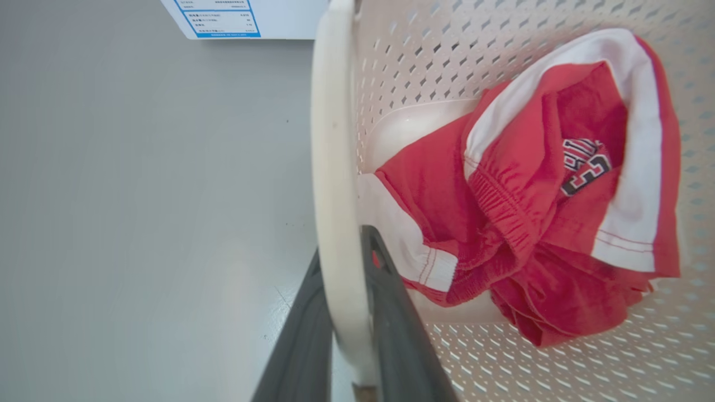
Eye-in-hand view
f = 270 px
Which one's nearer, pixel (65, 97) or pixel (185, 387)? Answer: pixel (185, 387)
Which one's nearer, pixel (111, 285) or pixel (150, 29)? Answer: pixel (111, 285)
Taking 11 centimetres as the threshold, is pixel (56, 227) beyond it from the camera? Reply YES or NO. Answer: YES
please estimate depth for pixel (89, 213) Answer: ~21.1 centimetres
